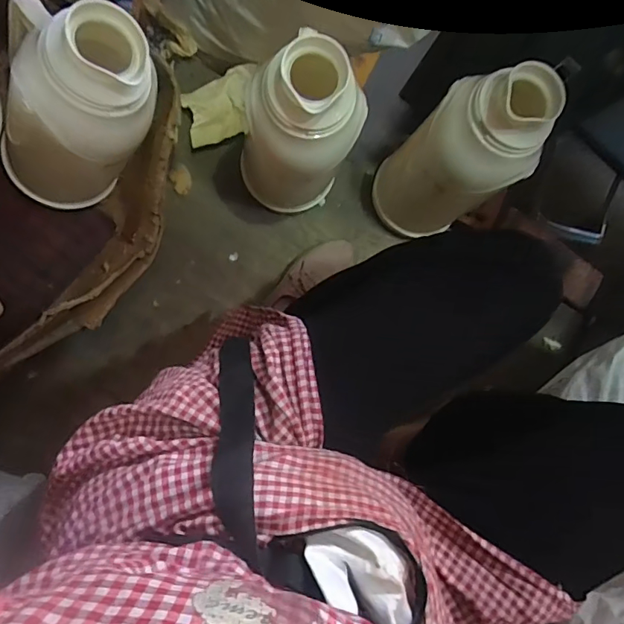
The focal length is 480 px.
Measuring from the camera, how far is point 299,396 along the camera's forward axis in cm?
41.1

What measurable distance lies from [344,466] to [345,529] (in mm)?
67

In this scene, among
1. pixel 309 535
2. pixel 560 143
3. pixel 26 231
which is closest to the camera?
pixel 309 535

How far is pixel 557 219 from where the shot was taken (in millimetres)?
1064

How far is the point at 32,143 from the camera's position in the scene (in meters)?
0.61

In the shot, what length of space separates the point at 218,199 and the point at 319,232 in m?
0.19

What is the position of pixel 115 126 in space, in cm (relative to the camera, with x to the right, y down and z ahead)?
(-21.3, -20.1, 51.9)

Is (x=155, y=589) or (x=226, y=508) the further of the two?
(x=226, y=508)

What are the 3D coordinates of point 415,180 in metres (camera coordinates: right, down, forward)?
(0.161, -0.206, 0.752)

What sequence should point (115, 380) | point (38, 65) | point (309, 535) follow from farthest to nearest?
point (115, 380) > point (38, 65) > point (309, 535)

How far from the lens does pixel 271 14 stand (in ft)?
2.34

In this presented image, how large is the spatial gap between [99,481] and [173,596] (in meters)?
0.23

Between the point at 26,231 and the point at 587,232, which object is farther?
the point at 587,232

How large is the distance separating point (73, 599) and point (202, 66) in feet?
2.77

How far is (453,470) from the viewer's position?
0.72 metres

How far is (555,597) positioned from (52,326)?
2.236 ft

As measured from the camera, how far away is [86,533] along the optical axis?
359mm

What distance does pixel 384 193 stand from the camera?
82.6 cm

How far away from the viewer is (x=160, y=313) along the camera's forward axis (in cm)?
82.4

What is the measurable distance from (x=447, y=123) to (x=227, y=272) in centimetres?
42.7

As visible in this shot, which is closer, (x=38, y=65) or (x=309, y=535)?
(x=309, y=535)

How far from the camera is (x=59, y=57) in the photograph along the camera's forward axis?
0.46 meters

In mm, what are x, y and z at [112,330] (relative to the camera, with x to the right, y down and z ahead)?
(-337, 31, 812)
